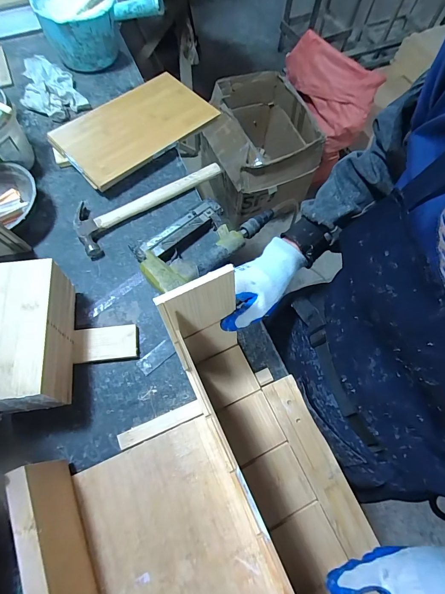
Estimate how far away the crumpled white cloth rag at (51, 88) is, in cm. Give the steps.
Edge pixels: (24, 66), (91, 108)
Actual size ~ 17.0 cm
Apparent size = sqrt((91 - 24)**2 + (108 - 66)**2) = 79 px
Focal length ~ 320 px
Depth = focal length * actual size / apparent size = 320 * 17.0 / 79 = 68.9 cm
